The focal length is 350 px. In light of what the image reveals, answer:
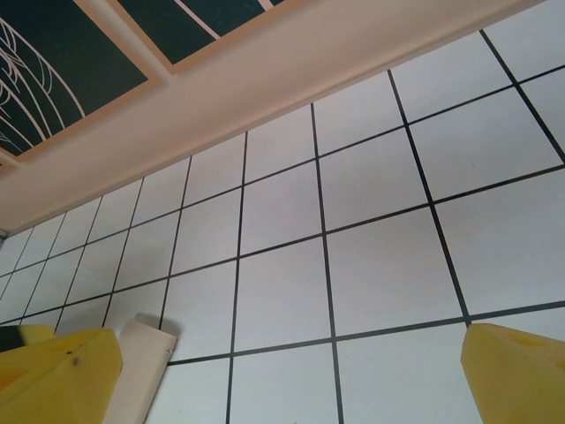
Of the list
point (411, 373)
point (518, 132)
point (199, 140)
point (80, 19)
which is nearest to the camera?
point (411, 373)

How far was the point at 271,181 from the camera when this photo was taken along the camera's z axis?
411 mm

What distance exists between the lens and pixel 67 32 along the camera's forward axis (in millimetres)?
414

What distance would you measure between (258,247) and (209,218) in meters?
0.095

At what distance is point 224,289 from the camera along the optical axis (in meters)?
0.362

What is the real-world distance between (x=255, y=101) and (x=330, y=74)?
4.29 inches

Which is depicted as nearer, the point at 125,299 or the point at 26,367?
the point at 26,367

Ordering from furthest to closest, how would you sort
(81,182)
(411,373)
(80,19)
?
(81,182) → (80,19) → (411,373)

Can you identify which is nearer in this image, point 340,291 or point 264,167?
point 340,291

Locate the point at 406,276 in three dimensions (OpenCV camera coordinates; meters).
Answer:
(0.099, 0.049, 0.277)

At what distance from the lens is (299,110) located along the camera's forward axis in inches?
17.83

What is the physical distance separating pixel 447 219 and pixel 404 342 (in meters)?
0.105

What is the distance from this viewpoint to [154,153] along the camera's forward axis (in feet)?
1.859

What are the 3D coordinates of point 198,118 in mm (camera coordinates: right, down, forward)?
(-124, -143, 513)

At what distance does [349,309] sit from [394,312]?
36 millimetres

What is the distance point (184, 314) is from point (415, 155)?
28.5cm

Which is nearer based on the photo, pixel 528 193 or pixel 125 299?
pixel 528 193

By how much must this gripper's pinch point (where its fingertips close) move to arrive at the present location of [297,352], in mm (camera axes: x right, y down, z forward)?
(11, 80, 196)

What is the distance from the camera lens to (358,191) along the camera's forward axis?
1.122 ft

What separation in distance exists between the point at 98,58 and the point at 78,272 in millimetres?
303

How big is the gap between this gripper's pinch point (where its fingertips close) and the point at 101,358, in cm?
4.7

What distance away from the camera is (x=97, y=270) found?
494mm

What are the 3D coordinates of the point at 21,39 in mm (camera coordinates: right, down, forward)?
(-318, -215, 422)

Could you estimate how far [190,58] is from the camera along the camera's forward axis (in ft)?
1.442

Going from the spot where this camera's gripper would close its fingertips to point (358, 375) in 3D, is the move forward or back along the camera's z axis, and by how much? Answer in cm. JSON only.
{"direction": "forward", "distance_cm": 16.4}

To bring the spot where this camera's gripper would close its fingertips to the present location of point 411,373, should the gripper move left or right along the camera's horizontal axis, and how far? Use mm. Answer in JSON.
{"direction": "right", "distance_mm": 88}

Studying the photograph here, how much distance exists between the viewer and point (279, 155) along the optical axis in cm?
42.7
